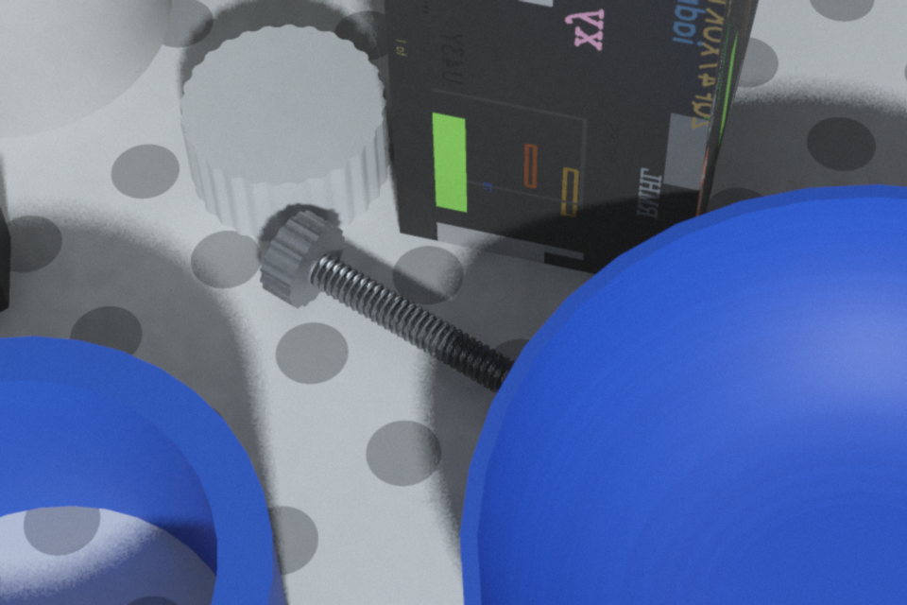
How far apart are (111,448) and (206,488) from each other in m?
0.036

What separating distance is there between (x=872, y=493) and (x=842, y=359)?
0.089 feet

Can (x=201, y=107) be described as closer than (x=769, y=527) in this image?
No

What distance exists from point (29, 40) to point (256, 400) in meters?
0.092

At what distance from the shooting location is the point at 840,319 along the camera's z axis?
1.329 ft

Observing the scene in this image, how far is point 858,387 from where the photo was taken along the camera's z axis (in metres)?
0.407

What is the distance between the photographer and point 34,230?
44.6cm

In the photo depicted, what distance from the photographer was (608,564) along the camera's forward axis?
0.387 m

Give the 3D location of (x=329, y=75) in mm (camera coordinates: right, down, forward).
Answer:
(-27, -49, 442)

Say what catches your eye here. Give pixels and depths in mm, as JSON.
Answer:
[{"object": "cap", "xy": [285, 129], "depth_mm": 434}]

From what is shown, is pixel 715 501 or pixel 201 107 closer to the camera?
pixel 715 501

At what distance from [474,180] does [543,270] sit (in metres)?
0.030

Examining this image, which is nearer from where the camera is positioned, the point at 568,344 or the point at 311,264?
the point at 568,344

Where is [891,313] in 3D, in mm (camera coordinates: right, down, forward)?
(87, 2, 404)

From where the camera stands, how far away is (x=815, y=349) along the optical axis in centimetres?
40.6

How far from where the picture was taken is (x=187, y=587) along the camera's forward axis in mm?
398

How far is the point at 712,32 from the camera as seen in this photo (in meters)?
0.364

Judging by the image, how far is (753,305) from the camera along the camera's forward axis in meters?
0.402
